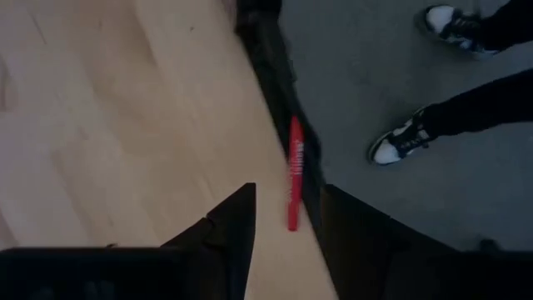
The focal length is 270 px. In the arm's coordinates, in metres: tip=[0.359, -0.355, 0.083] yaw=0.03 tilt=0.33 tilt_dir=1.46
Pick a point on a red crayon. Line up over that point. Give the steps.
Red crayon: pixel (293, 170)
Spot straight below the gripper: (277, 176)
Gap right in the image ≈ 0.012 m
Gap up in the image ≈ 0.005 m
Image right, in the arm's axes = (cos(yaw), sin(yaw)) = (cos(0.03), sin(0.03)) = (1.000, 0.030)
Image up, in the arm's axes = (-sin(yaw), cos(yaw)) = (-0.030, 1.000)
Move = gap right × image right + gap up × image up = 0.012 × (1.000, 0.030) + 0.005 × (-0.030, 1.000) = (0.012, 0.005) m
Target = tip + move = (0.359, -0.355) + (0.012, 0.005) = (0.371, -0.350) m
Distance to move = √(0.012² + 0.005²) = 0.013 m
Lined up before the move (within 0.02 m)? 0.013 < 0.02, so yes
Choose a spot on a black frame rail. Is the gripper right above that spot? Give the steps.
Black frame rail: pixel (275, 75)
Spot straight below the gripper: (277, 176)
Gap right in the image ≈ -0.002 m
Gap up in the image ≈ 0.071 m
Image right, in the arm's axes = (cos(yaw), sin(yaw)) = (cos(0.03), sin(0.03)) = (1.000, 0.030)
Image up, in the arm's axes = (-sin(yaw), cos(yaw)) = (-0.030, 1.000)
Move = gap right × image right + gap up × image up = -0.002 × (1.000, 0.030) + 0.071 × (-0.030, 1.000) = (-0.004, 0.071) m
Target = tip + move = (0.359, -0.355) + (-0.004, 0.071) = (0.355, -0.284) m
Distance to move = √((-0.004)² + 0.071²) = 0.071 m
Lined up (within 0.02 m)? 0.071 ≥ 0.02, so no
